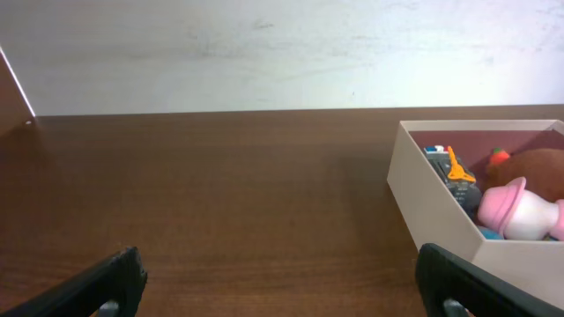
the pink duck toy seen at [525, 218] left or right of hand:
Right
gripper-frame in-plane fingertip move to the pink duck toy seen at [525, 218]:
20.9cm right and 8.1cm down
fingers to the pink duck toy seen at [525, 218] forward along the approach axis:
12.6cm
